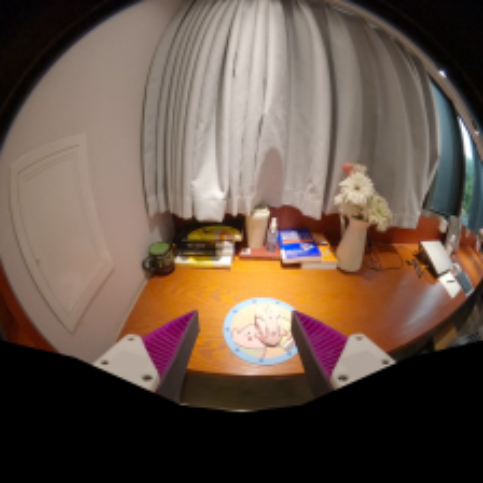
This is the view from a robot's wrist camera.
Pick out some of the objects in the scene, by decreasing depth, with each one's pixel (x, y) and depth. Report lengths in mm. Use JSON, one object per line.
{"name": "black cable", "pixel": [371, 251], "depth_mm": 761}
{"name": "yellow book", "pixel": [233, 229], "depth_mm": 738}
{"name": "blue book", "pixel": [298, 244], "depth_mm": 717}
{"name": "clear spray bottle", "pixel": [272, 236], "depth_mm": 690}
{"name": "yellow book", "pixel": [190, 261], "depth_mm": 675}
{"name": "yellow book", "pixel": [328, 259], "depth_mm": 657}
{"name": "white flower vase", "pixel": [350, 251], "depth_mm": 619}
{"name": "dark green mug", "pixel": [160, 259], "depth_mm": 591}
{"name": "white flower", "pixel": [346, 208], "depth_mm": 538}
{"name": "white flower", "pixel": [361, 169], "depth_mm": 486}
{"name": "white flower", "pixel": [356, 188], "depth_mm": 483}
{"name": "white flower", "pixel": [378, 212], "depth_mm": 477}
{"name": "round cartoon placemat", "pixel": [257, 330], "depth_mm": 452}

